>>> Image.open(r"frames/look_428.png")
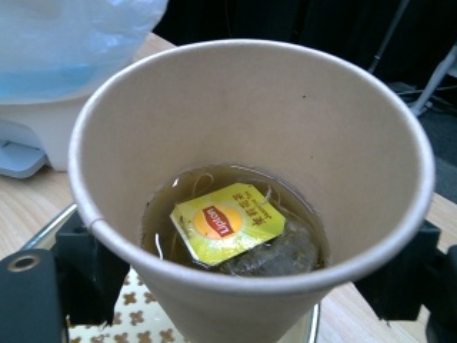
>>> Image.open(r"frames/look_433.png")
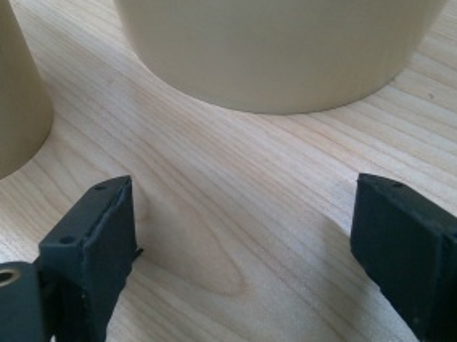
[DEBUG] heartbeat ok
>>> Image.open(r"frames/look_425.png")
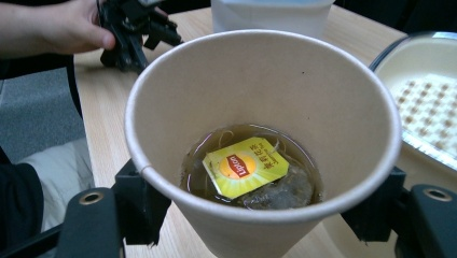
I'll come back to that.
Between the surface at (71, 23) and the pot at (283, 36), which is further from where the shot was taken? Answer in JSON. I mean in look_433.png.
{"answer": "surface at (71, 23)"}
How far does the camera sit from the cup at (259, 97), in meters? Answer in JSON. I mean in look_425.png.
{"answer_m": 0.117}
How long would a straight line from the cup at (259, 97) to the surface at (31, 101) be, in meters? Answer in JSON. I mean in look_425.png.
{"answer_m": 1.634}
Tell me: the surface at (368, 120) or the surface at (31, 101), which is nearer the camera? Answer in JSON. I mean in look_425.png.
{"answer": "surface at (368, 120)"}
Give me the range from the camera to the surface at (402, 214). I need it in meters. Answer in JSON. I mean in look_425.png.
{"answer_m": 0.066}
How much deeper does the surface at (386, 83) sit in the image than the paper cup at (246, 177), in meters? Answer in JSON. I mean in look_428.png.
{"answer_m": 1.894}
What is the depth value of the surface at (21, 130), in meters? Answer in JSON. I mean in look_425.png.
{"answer_m": 1.150}
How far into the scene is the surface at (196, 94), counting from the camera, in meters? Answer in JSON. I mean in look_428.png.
{"answer_m": 0.099}
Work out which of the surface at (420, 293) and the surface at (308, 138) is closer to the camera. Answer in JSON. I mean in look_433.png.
{"answer": "surface at (420, 293)"}
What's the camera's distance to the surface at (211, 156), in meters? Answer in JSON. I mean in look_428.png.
{"answer_m": 0.129}
